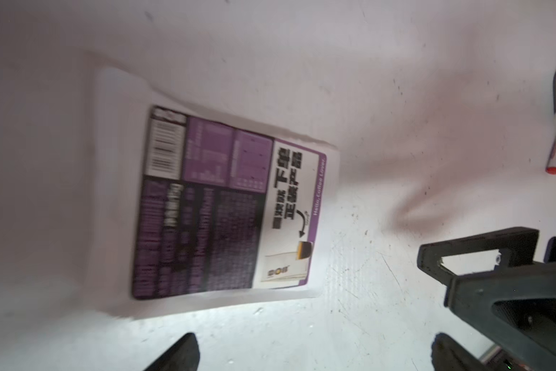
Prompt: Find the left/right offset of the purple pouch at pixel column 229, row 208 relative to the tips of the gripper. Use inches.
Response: 1.8 inches to the left.

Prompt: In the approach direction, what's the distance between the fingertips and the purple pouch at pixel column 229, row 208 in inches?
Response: 2.1 inches.

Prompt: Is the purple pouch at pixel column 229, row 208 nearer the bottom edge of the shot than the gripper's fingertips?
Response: No.

